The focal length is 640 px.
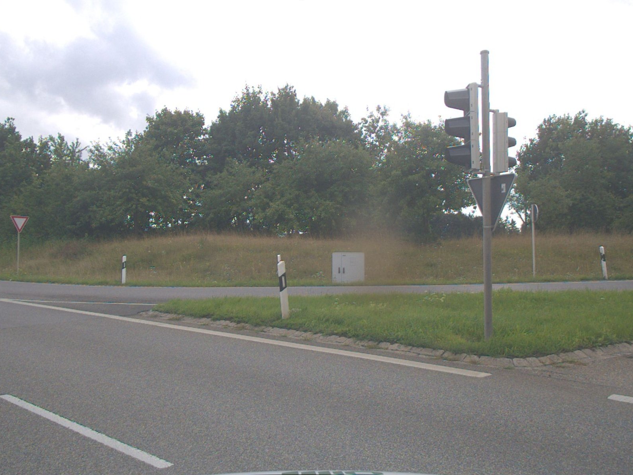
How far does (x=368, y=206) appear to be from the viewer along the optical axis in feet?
127

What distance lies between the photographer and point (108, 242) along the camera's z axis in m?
38.9

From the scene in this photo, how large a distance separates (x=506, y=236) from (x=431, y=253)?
512 cm

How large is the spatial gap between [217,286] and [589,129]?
38.4 meters

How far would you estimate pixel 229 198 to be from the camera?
43.7 meters

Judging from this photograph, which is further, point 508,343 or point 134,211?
point 134,211

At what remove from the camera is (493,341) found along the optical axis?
8231 mm

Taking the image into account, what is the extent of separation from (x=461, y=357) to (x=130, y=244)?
29.4 m

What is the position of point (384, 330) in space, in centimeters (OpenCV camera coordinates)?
(100, 130, 942)

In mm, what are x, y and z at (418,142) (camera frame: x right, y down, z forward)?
(4802, -4266, 30289)

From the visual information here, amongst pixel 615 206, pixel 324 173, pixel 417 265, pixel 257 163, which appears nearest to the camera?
pixel 417 265

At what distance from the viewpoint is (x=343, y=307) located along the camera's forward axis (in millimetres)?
10988

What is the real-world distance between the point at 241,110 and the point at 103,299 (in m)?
38.3

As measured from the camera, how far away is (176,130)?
5183 centimetres

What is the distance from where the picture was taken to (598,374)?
7.22 meters

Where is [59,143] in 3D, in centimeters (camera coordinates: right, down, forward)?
(-2261, -783, 5548)

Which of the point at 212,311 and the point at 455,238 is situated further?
the point at 455,238

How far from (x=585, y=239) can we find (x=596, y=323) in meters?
23.0

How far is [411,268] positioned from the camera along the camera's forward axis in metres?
27.1

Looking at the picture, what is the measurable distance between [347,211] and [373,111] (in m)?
15.6

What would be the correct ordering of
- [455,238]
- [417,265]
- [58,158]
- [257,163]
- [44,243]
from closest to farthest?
[417,265]
[455,238]
[44,243]
[257,163]
[58,158]

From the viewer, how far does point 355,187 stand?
37.3 meters
